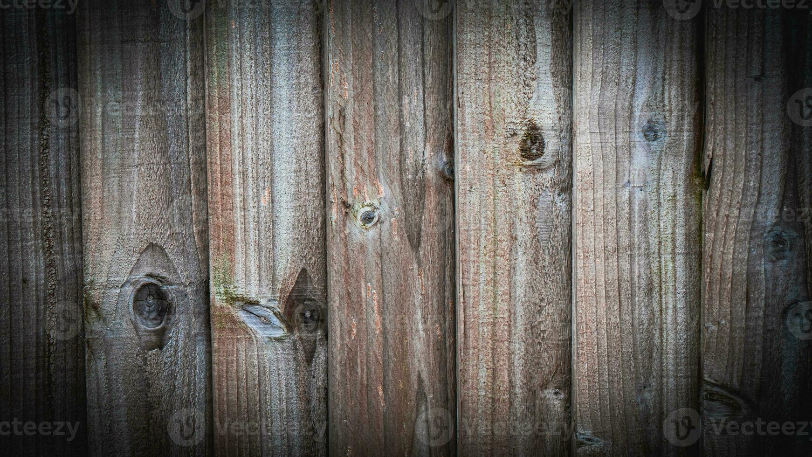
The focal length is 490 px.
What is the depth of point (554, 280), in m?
0.402
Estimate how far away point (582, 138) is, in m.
0.391
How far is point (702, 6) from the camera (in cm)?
38.9
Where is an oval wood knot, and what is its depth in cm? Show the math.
Pixel: (151, 313)
Edge pixels: (148, 278), (154, 348)
Span in the image = √((154 - 148)² + (348 - 278)²) = 70 px
Actual span ≈ 5.8 cm
Depth = focal length × actual span / span in the image = 490 × 5.8 / 70 = 40.6 cm
